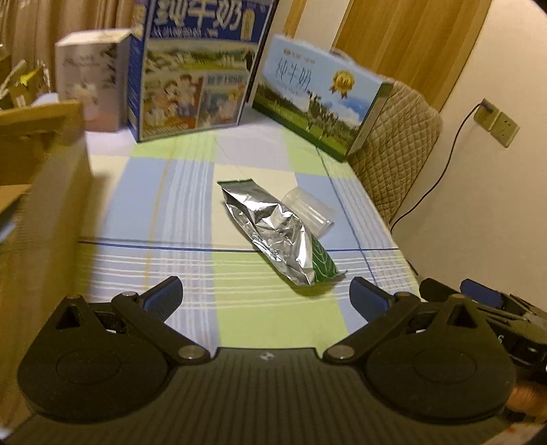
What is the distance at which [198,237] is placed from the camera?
30.9 centimetres

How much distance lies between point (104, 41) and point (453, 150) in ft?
3.293

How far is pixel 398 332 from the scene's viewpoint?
6.9 cm

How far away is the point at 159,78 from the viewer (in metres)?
0.336

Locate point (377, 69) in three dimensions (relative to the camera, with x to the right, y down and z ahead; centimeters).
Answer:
(31.7, -42.1, 59.7)

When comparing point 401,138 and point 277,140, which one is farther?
point 401,138

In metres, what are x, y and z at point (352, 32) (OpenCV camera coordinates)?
(0.221, -0.477, 0.512)

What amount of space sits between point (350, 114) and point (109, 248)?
0.477m

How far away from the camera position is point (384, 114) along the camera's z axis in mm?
654

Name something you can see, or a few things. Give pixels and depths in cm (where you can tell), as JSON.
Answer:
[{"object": "cardboard box", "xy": [44, 191]}, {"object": "crumpled foil pouch", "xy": [279, 236], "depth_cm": 30.5}, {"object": "checked tablecloth", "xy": [191, 191], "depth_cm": 35.9}, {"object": "clear plastic bag", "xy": [309, 210]}]

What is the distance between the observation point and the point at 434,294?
18.3 cm

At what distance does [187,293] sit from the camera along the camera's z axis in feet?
0.837

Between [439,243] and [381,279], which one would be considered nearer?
[381,279]

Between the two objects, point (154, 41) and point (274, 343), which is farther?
point (154, 41)

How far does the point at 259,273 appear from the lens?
0.978 ft

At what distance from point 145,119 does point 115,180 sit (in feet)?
0.395

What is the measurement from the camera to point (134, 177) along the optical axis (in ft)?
1.129

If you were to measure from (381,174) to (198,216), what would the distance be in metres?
0.693
